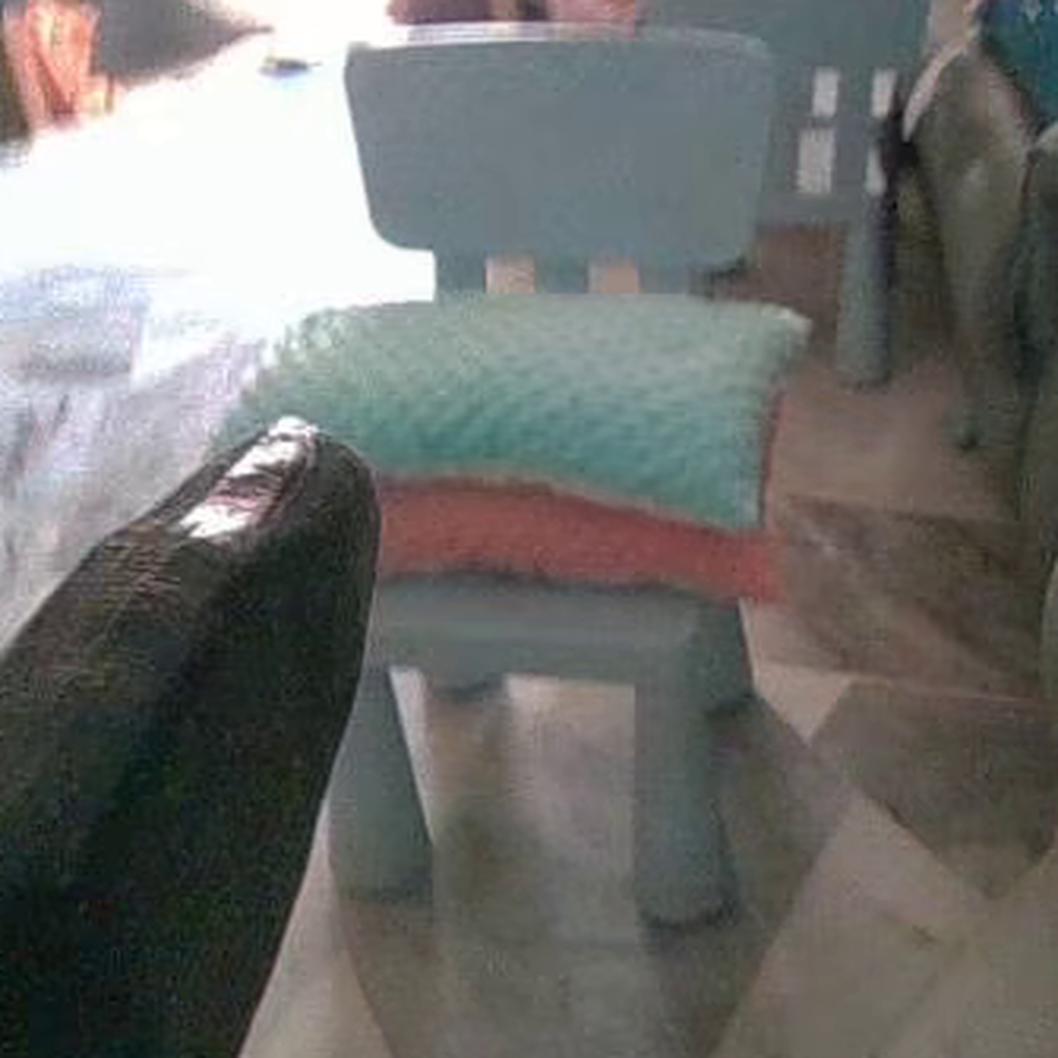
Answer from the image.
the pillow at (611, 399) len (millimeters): 395
